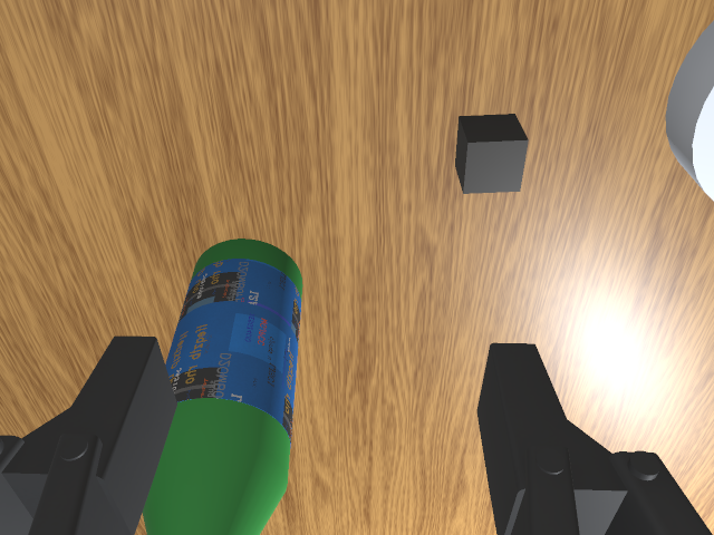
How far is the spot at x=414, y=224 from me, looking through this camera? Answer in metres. 0.275
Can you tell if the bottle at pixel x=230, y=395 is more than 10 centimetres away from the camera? Yes.
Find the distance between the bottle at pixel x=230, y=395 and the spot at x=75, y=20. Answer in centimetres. 14.6
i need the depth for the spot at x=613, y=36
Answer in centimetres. 22.3
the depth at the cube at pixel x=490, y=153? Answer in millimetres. 227
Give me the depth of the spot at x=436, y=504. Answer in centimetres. 43.4
